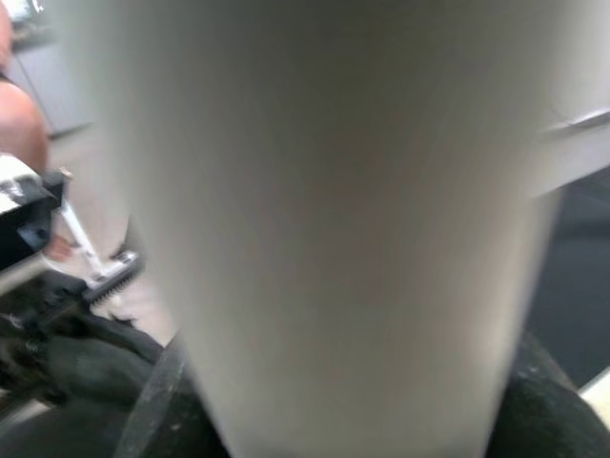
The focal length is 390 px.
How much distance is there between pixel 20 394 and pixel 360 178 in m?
0.21

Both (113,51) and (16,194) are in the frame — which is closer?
(113,51)

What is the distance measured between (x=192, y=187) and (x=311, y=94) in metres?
0.02

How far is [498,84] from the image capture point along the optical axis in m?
0.04

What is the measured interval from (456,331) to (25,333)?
191 millimetres

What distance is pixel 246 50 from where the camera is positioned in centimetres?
4.0

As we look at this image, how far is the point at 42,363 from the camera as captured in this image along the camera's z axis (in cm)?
18.1

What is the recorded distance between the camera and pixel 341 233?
47mm

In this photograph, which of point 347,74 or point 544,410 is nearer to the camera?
point 347,74

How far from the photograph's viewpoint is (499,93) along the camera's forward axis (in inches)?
1.60

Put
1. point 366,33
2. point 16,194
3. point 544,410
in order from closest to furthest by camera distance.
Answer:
point 366,33 → point 544,410 → point 16,194

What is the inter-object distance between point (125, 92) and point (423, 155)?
0.04 metres

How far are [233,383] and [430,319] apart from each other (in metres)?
0.03

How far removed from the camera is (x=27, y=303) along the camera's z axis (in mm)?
173

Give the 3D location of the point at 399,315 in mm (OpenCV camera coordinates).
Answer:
(12, 11, 52)

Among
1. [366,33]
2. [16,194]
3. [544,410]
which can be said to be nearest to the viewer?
[366,33]

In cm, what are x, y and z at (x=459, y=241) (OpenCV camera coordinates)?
(1.9, 0.1, 4.7)

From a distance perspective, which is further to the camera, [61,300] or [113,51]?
[61,300]

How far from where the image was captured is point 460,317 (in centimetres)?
5.3

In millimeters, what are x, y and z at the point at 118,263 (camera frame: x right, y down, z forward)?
(-95, 17, 197)

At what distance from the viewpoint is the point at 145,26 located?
0.04 m

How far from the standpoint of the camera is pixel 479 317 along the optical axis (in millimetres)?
53
